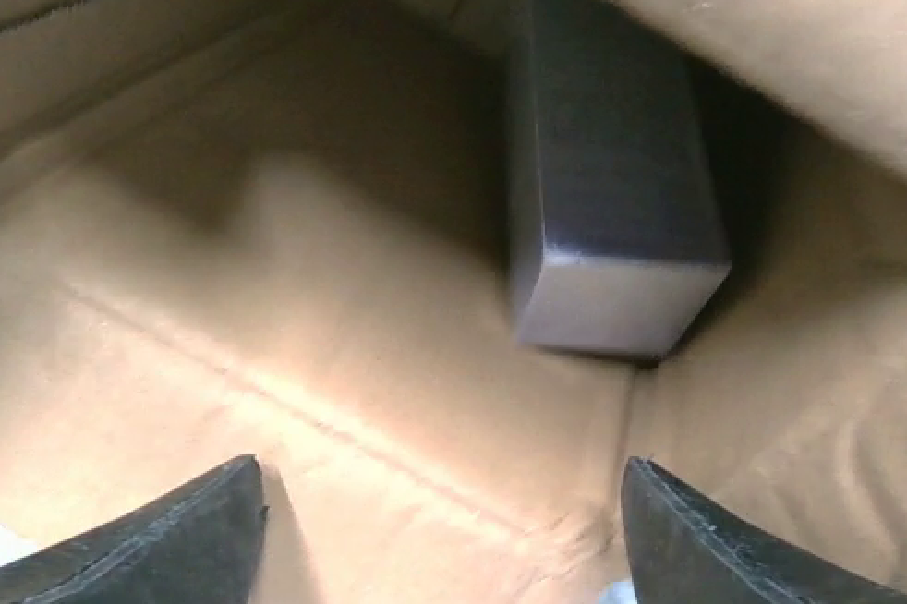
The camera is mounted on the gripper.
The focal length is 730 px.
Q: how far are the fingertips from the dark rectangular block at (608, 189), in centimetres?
7.9
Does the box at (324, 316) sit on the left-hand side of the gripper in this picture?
Yep
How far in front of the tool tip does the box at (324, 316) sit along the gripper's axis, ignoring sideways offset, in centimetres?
3.8
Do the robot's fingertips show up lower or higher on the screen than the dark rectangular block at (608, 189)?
Lower
